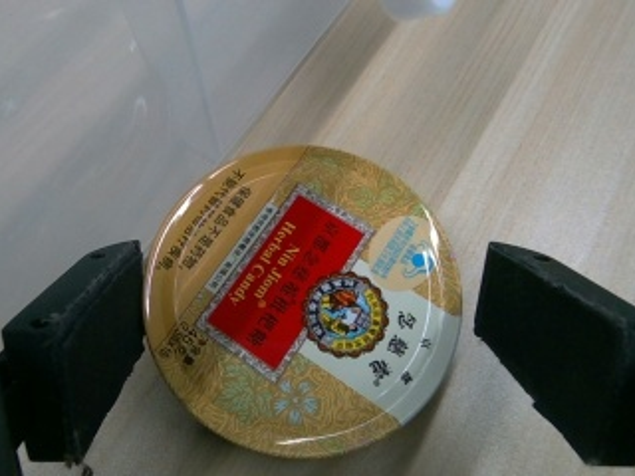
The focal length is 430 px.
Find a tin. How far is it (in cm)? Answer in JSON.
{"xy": [300, 302], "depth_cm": 9.4}
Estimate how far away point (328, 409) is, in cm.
8.7
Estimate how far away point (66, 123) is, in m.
0.140
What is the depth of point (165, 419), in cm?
10.9
